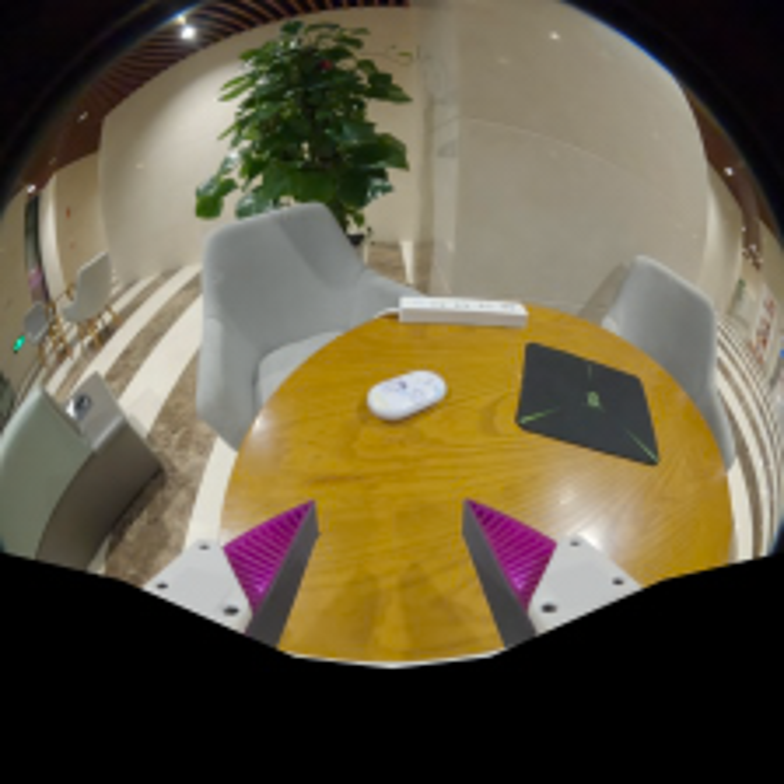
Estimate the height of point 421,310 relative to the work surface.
2.4 centimeters
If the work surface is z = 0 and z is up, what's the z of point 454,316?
1.5 centimeters
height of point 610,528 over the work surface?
0.0 centimeters
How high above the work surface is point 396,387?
2.4 centimeters
